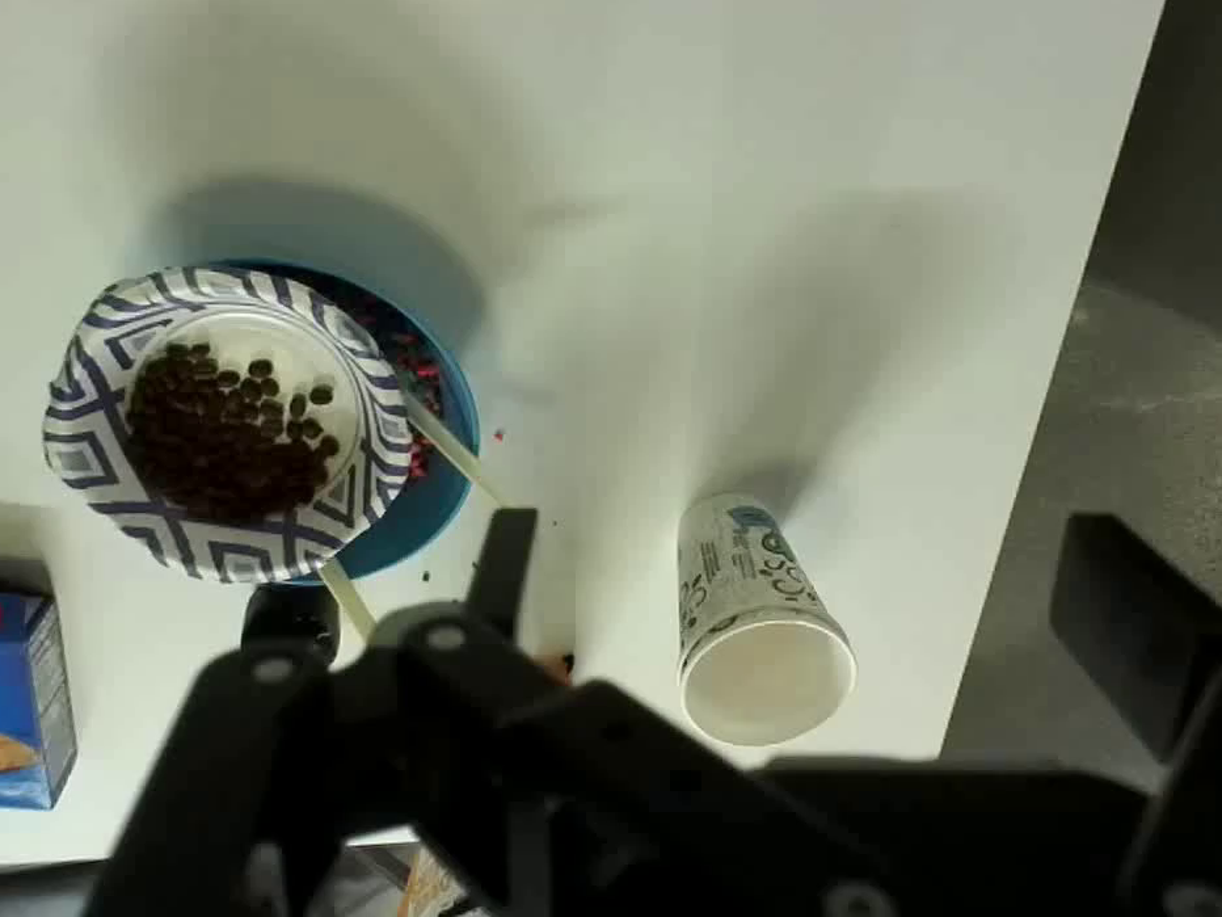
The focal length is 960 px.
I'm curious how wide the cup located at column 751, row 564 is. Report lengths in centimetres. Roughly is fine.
8 cm

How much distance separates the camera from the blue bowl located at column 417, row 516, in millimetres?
494 mm

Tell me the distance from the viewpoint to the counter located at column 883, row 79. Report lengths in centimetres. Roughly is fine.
45 cm

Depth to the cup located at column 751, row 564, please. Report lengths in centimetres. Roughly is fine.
51 cm

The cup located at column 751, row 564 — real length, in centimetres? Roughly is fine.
13 cm

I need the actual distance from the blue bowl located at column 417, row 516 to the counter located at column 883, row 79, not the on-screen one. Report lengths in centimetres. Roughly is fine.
31 cm

